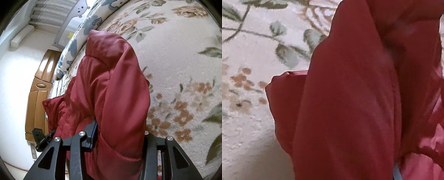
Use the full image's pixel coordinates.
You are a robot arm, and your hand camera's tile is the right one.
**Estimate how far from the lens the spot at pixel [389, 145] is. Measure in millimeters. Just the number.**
80

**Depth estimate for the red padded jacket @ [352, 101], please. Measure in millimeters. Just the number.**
78

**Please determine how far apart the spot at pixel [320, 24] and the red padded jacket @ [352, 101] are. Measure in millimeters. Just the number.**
318

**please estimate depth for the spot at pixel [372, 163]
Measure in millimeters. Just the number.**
71

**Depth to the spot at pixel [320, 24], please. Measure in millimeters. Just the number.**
367

